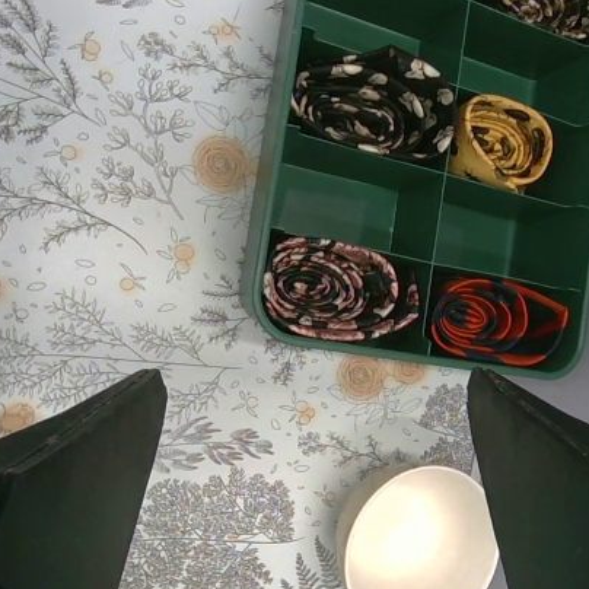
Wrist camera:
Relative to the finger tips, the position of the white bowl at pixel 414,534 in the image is lower.
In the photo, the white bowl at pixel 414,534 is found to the right of the gripper.
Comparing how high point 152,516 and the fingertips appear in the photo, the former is lower.
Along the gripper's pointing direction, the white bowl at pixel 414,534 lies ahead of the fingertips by 6.8 cm.
